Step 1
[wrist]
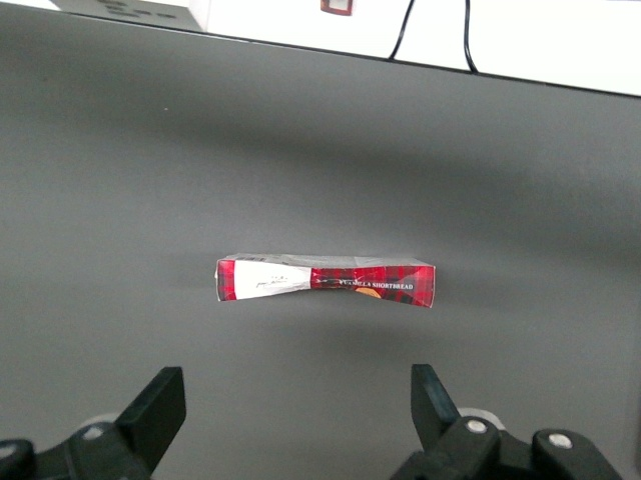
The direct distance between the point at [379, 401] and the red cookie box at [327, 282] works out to 214 mm.
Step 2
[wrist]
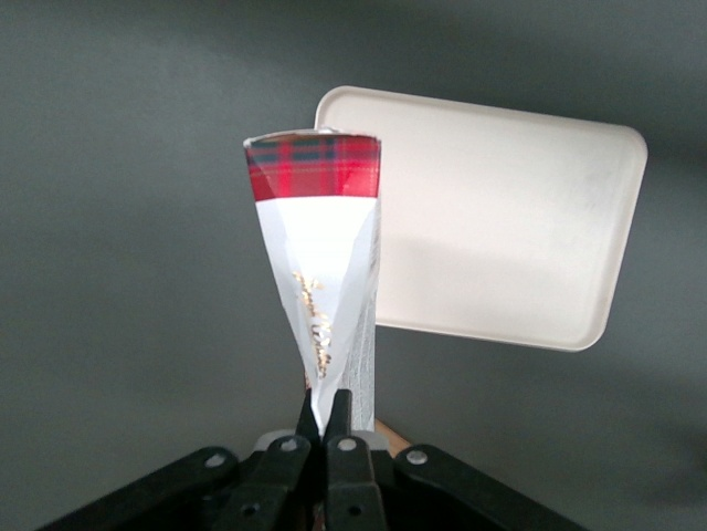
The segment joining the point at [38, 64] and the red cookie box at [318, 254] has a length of 535 mm.
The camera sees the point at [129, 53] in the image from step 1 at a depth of 464 mm.
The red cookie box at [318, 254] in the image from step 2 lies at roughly 141 mm from the camera.
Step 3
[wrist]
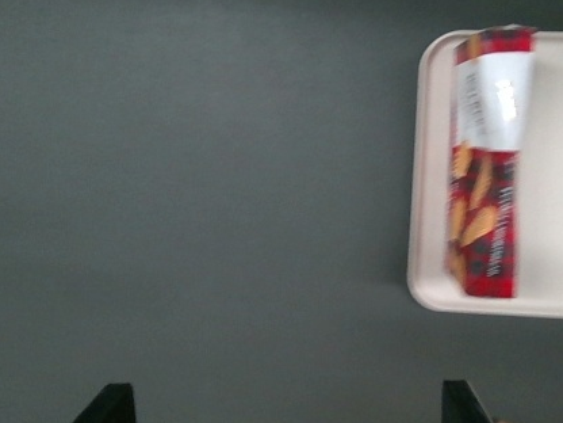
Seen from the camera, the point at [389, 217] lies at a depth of 516 mm.
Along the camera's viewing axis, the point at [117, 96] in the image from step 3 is 550 mm out.
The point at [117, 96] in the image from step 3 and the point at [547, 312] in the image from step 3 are 485 mm apart.
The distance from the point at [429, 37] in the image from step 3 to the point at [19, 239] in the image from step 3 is 478 mm.
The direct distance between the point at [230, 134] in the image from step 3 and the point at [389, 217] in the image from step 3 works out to 179 mm.
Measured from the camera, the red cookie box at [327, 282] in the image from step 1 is 371 mm away.
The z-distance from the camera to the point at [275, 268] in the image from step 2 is 146 mm.
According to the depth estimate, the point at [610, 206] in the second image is 501 mm from the camera.
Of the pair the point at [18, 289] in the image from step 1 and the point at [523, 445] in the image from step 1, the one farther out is the point at [18, 289] in the image from step 1.
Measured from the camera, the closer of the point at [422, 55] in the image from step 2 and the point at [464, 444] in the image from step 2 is the point at [422, 55] in the image from step 2.
